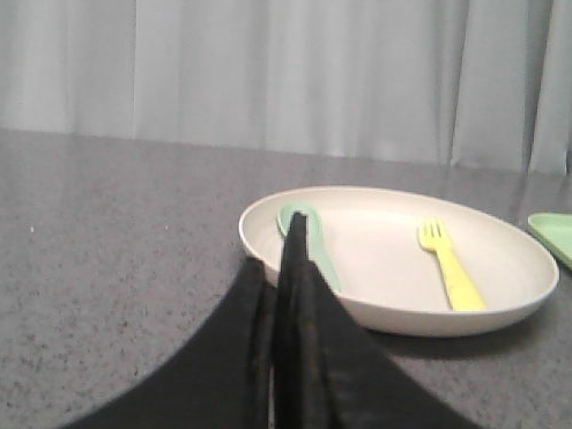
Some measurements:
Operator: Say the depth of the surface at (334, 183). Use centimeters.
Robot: 65.5 centimeters
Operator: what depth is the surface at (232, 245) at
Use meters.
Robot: 0.456 meters
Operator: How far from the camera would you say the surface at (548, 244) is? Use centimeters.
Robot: 49.3 centimeters
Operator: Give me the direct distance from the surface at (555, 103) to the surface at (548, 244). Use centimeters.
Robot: 34.2 centimeters
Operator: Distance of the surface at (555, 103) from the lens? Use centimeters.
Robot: 75.5 centimeters
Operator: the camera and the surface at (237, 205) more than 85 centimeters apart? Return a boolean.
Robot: false
